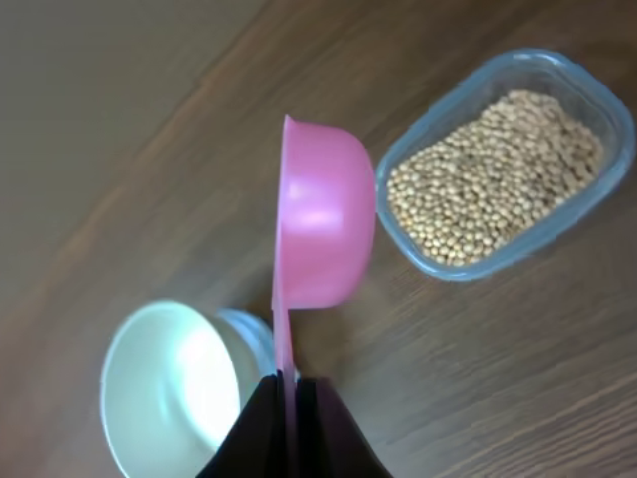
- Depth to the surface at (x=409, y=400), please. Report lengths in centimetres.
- approximately 37.0 cm
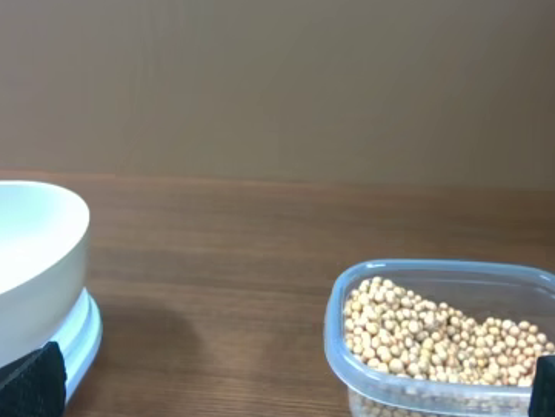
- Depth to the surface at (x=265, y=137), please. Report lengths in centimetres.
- approximately 61.9 cm
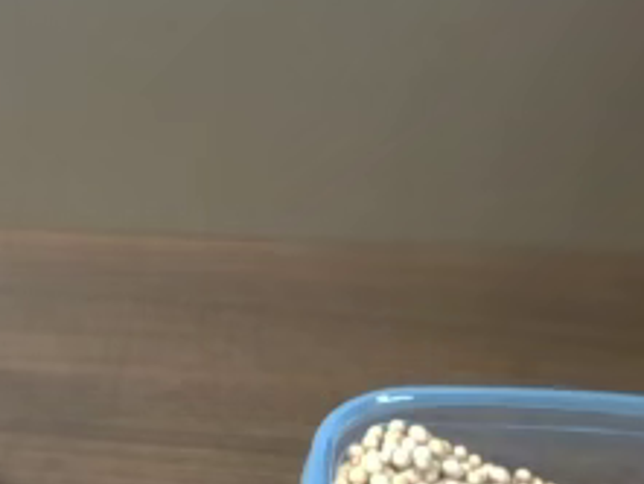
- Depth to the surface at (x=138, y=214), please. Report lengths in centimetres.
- approximately 63.4 cm
